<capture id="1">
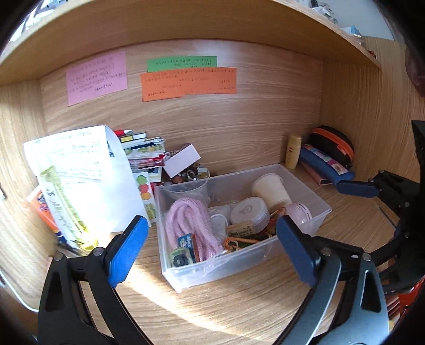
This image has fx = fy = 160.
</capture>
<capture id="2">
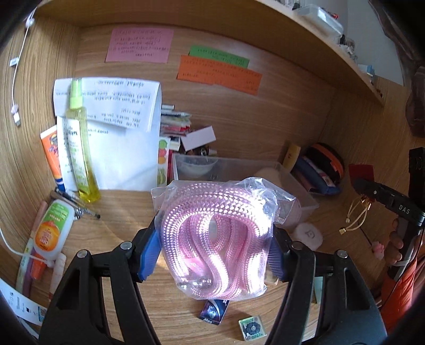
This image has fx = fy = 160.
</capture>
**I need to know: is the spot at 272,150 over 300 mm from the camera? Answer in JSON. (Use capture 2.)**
{"result": true}

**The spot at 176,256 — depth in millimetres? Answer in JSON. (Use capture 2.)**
{"result_mm": 91}

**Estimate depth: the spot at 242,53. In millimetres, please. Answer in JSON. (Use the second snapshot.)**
{"result_mm": 315}

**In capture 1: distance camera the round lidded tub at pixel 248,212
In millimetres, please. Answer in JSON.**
{"result_mm": 252}

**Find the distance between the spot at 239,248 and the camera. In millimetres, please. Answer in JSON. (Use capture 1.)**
{"result_mm": 192}

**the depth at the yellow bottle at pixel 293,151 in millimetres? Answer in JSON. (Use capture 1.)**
{"result_mm": 422}

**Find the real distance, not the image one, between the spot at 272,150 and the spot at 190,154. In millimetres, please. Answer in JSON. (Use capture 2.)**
{"result_mm": 287}

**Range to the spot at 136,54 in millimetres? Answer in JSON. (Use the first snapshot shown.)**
{"result_mm": 235}

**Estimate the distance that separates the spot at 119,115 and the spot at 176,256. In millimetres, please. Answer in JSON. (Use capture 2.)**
{"result_mm": 197}

